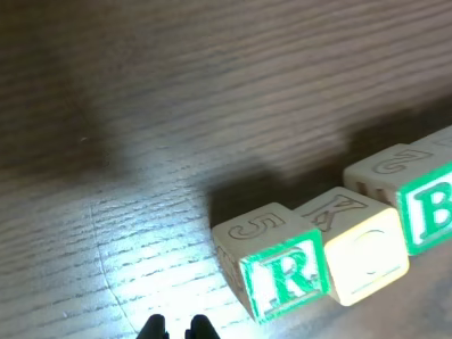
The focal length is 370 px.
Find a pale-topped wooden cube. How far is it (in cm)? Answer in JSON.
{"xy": [411, 176], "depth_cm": 12.9}
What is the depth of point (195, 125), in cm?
13.4
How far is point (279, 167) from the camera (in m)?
0.15
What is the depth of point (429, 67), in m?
0.15
